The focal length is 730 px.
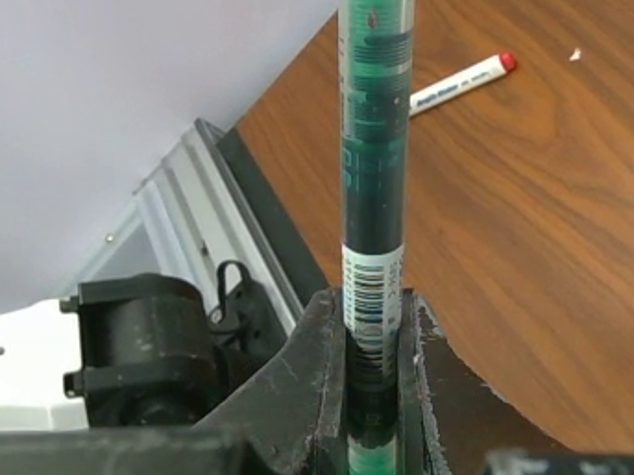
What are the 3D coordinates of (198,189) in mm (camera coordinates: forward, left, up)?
(634, 100, 41)

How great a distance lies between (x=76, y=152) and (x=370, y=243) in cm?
57.9

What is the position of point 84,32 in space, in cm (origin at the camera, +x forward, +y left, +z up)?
(57.5, 17.9, 15.9)

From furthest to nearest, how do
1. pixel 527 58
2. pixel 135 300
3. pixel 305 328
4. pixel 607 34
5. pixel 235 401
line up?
pixel 527 58 → pixel 607 34 → pixel 135 300 → pixel 305 328 → pixel 235 401

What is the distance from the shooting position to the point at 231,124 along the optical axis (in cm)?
68.7

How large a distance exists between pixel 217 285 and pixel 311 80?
18.1cm

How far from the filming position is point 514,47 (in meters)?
0.463

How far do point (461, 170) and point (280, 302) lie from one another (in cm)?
15.8

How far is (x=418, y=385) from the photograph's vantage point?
0.097 m

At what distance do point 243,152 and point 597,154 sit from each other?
1.038 ft

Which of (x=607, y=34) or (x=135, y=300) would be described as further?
(x=607, y=34)

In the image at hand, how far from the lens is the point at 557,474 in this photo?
33 mm

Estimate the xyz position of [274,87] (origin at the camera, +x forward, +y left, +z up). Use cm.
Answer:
(62.4, 3.5, 12.8)

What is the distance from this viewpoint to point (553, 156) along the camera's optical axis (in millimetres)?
415

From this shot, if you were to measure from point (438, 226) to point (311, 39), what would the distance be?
0.790 feet

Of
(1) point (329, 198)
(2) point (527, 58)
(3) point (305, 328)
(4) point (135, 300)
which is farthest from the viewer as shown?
(1) point (329, 198)

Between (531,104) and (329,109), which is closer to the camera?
(531,104)

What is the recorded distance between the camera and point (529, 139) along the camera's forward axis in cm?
43.0

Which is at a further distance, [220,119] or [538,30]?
[220,119]

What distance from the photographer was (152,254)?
2.130 feet

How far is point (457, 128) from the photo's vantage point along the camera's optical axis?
47.1 cm

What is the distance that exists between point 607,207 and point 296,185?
0.817ft

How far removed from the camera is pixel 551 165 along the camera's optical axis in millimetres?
413
